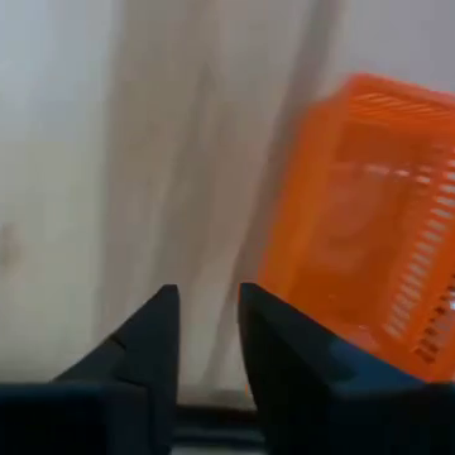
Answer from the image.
**Question:** How much approach distance remains between the fingertips and the orange basket at (426, 168)?
**Answer:** 132 millimeters

**Question:** Does the orange basket at (426, 168) lie left or right of the jaws?
**Answer:** right

**Question:** Is it an upward or downward move in the gripper's image to point at the orange basket at (426, 168)?
**Answer:** up

